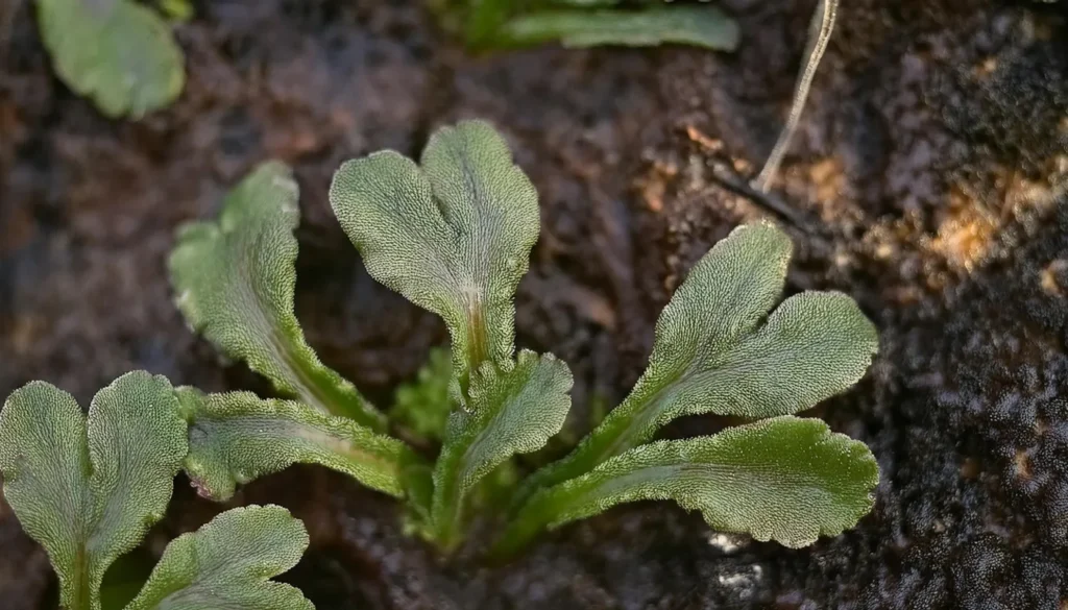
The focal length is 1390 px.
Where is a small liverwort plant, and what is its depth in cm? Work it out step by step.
Location: (506, 388)
Edges: (175, 292), (870, 452)
Size in the image = √((870 − 175)² + (452 − 292)²) = 713 px
Real size ≈ 3.9 cm
Depth = focal length × real size ÷ size in the image = 1390 × 3.9 ÷ 713 = 7.6 cm
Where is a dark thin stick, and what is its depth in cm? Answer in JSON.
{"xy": [759, 197], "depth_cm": 8.2}
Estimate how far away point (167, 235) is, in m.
0.086
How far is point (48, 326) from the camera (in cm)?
8.5
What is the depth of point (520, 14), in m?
0.088
